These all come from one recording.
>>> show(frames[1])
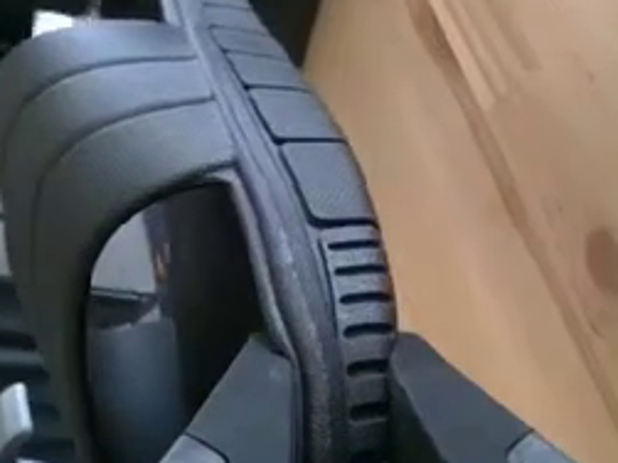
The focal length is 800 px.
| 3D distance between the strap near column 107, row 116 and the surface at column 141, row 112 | 0.2 inches |
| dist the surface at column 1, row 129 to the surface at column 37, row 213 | 0.8 inches |
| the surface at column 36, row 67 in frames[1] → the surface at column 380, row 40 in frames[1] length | 15.4 inches |
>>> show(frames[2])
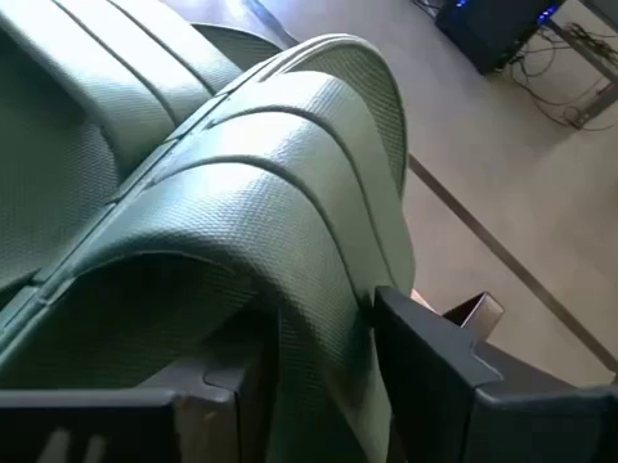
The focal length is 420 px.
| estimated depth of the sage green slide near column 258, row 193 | 3.4 inches |
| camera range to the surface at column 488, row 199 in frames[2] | 74.3 inches |
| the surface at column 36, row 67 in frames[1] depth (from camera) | 5.1 inches |
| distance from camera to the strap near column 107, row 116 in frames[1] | 4.7 inches |
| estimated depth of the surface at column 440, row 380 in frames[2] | 2.7 inches |
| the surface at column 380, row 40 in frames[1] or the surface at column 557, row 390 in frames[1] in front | The surface at column 557, row 390 in frames[1] |
